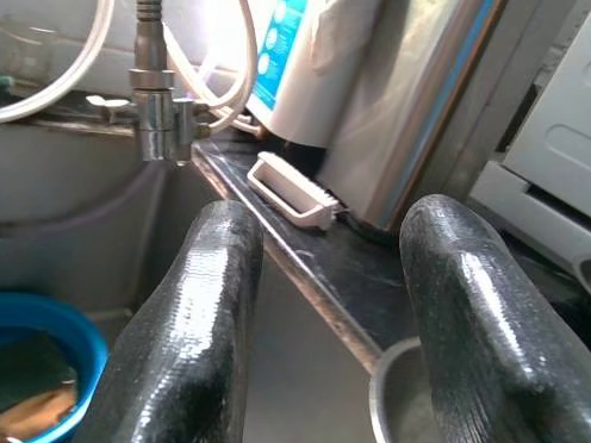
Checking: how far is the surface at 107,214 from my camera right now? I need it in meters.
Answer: Seen from the camera, the surface at 107,214 lies at a depth of 0.445 m.
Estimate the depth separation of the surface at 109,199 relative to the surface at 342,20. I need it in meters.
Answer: Along the depth axis, the surface at 109,199 lies beyond the surface at 342,20 by 0.078 m.
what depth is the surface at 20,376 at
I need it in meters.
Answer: The depth of the surface at 20,376 is 0.396 m.
